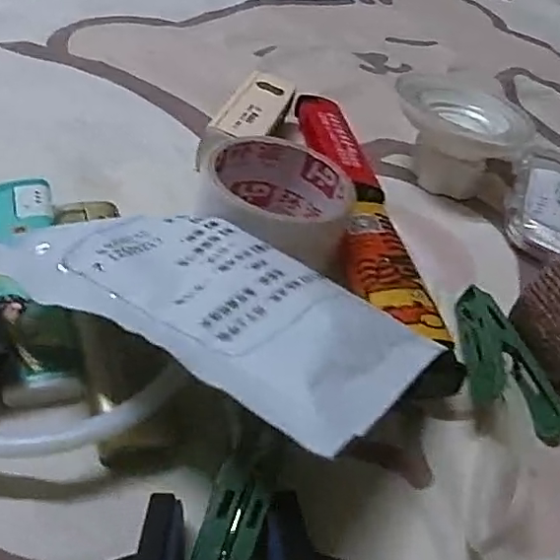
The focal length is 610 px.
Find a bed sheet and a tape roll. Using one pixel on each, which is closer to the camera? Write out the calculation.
Bed sheet: at (73, 44), depth ≈ 27.9 cm
Tape roll: at (281, 191), depth ≈ 16.3 cm
Compare the depths: 16.3 < 27.9
Closer to the camera: tape roll
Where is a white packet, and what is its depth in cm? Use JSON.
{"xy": [248, 320], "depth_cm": 11.8}
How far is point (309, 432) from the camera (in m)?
0.102
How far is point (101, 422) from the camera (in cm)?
12.5
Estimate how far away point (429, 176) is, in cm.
21.3
